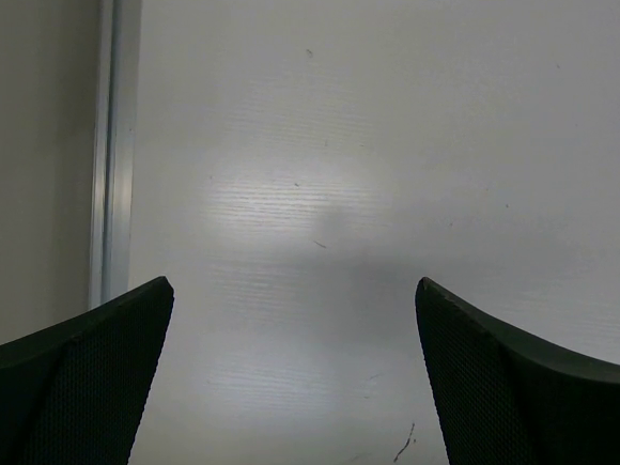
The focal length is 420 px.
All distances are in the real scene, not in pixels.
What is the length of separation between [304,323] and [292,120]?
0.181 m

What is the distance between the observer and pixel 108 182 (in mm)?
389

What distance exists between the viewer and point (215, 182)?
37.8cm

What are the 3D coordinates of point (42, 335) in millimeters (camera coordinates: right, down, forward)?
(-57, 22, 89)

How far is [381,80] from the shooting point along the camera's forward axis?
1.208 feet

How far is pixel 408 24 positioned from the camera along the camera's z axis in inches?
14.40

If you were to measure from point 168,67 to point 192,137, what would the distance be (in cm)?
6.7

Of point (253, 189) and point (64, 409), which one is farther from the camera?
point (253, 189)

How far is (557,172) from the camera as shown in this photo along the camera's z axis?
363mm

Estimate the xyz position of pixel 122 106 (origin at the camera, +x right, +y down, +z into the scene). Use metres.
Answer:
(-0.172, -0.115, 0.382)

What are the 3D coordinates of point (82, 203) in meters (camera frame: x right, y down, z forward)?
(-0.211, -0.027, 0.387)

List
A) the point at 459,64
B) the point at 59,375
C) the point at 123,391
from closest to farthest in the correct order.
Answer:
the point at 59,375 < the point at 123,391 < the point at 459,64

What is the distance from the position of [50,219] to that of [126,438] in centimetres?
34.4

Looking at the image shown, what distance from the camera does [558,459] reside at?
0.213ft

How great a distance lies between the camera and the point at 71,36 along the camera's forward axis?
38.2 cm

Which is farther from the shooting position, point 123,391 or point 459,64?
point 459,64

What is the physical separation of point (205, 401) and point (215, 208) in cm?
17.7

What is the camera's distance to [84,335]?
0.300 ft

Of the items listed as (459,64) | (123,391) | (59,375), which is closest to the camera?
(59,375)

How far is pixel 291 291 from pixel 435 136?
18.6cm

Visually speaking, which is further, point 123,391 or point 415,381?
point 415,381

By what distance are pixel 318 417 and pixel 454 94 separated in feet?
1.023

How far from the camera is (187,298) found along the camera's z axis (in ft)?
1.251
